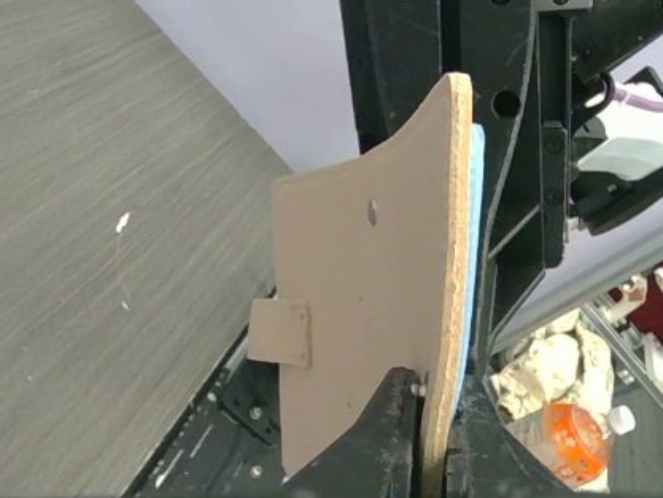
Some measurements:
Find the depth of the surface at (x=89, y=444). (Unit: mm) Roughly 538 mm from the viewpoint.
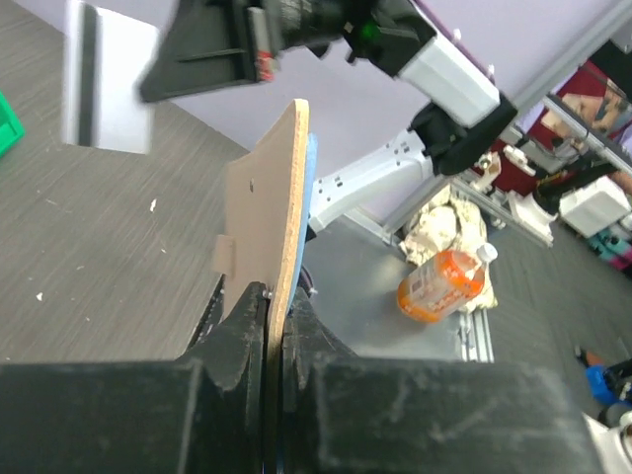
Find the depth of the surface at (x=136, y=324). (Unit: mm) Roughly 540 mm from the viewpoint.
